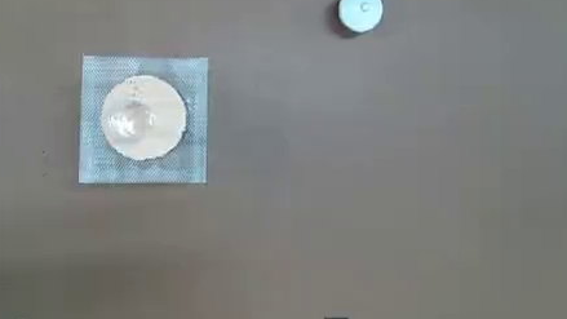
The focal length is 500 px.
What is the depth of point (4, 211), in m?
0.621
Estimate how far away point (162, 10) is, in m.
0.617
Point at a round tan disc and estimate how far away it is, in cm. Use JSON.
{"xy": [144, 110], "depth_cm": 49.2}
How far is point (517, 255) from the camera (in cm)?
63.2
